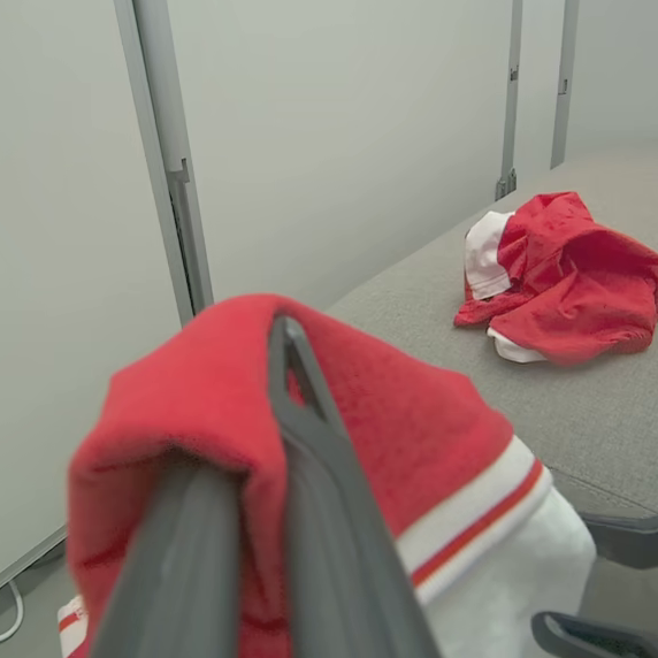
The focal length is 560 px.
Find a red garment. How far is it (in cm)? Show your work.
Location: (579, 306)
Opposite edges: (542, 353), (594, 220)
Size in pixels = sqrt((594 - 542)**2 + (353 - 220)**2) = 143 px
Real size ~ 12.5 cm
Depth = focal length * real size / size in pixels = 560 * 12.5 / 143 = 49.0 cm
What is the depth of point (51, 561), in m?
0.81
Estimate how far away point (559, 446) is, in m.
0.42
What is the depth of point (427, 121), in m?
1.20
